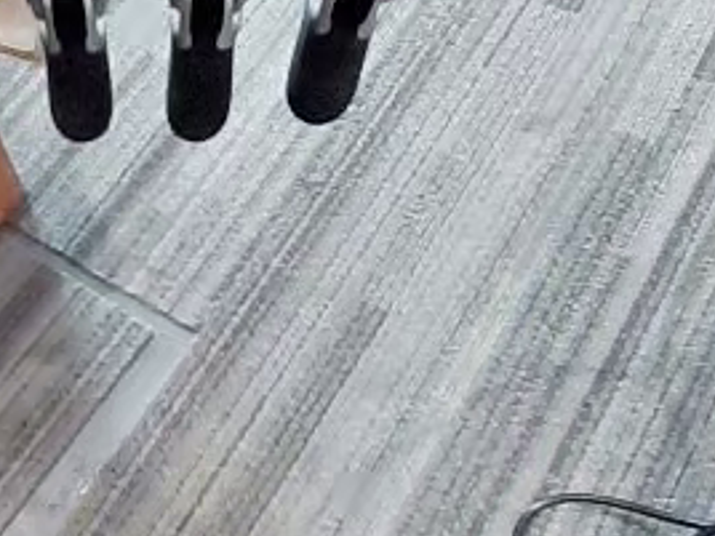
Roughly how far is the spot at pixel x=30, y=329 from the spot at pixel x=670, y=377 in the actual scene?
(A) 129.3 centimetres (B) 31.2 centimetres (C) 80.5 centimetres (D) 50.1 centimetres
(D) 50.1 centimetres
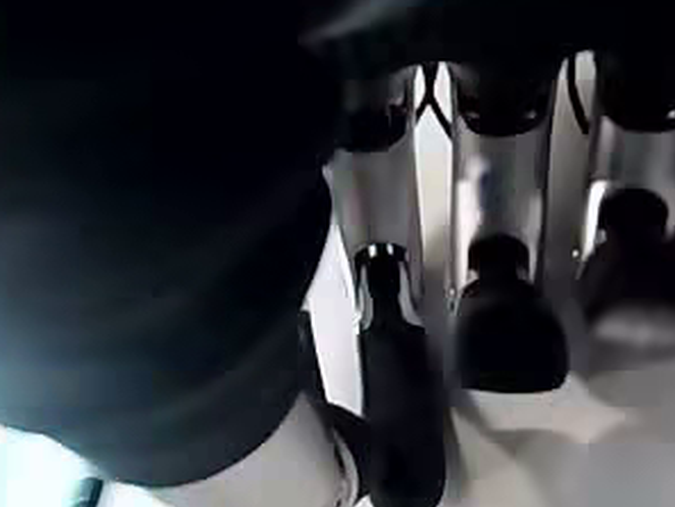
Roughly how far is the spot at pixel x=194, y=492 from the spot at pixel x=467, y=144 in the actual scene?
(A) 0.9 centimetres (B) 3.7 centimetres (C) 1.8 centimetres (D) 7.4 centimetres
(D) 7.4 centimetres
